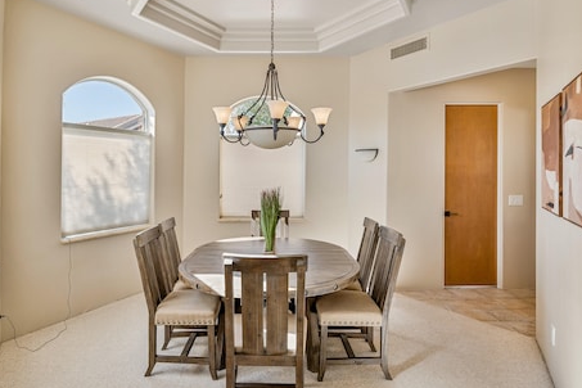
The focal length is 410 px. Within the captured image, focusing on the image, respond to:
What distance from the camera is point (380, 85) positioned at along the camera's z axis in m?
4.71

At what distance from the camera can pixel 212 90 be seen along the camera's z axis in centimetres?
490

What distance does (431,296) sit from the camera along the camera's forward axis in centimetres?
471

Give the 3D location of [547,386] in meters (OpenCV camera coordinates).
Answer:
(1.64, 1.23, 2.83)

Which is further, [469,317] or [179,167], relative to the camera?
[179,167]

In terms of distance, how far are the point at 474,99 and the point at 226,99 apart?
115 inches

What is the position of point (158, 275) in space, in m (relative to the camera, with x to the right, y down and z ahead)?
(-0.98, 0.59, 2.97)

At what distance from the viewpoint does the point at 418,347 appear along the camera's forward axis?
335cm

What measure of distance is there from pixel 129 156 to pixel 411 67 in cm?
315

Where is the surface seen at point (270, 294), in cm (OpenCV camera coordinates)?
(-11, 53, 218)

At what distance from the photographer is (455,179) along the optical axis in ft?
16.3

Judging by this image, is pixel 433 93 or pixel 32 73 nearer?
pixel 32 73

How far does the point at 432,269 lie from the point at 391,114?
1850mm

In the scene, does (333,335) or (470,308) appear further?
(470,308)

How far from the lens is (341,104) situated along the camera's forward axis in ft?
16.5

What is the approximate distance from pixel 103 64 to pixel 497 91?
434cm

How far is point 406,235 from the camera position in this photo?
191 inches

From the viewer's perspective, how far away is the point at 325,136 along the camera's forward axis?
5.05 m

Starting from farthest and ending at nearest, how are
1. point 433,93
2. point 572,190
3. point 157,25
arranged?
1. point 433,93
2. point 157,25
3. point 572,190

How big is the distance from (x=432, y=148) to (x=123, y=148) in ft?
11.4

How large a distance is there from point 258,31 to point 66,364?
364 cm

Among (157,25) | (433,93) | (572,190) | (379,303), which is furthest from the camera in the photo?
(433,93)

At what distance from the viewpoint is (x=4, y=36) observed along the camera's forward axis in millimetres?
3034
